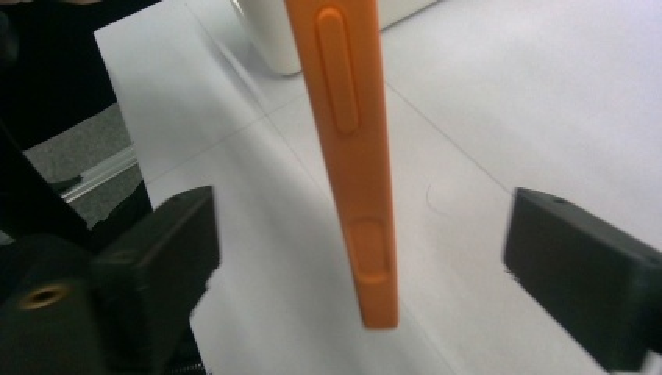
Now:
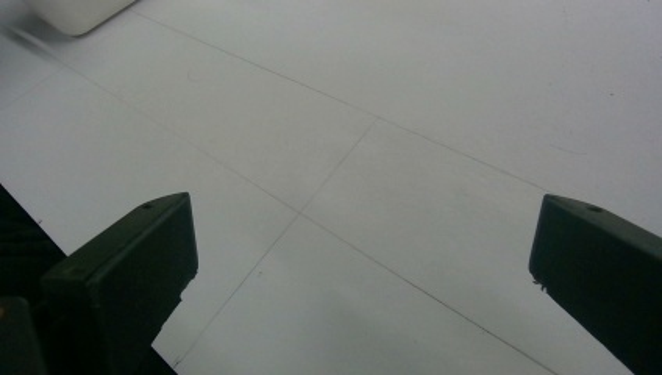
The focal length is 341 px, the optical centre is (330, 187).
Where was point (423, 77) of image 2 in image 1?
out of view
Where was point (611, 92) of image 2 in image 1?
out of view
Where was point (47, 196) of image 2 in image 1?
[222, 330]
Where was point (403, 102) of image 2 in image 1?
out of view
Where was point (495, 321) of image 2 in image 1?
out of view
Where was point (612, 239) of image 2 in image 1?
on the gripper
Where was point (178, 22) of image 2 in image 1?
[414, 91]
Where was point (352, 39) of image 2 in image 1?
out of view
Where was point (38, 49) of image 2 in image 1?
[239, 80]
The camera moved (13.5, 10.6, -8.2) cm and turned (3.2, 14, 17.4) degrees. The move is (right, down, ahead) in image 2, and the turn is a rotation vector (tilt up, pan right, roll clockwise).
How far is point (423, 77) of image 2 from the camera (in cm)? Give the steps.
In image 1: out of view, so can't triangulate
Depth by eye ~ 26.6 cm
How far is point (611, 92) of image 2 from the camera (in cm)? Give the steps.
In image 1: out of view, so can't triangulate
Depth by eye ~ 23.5 cm
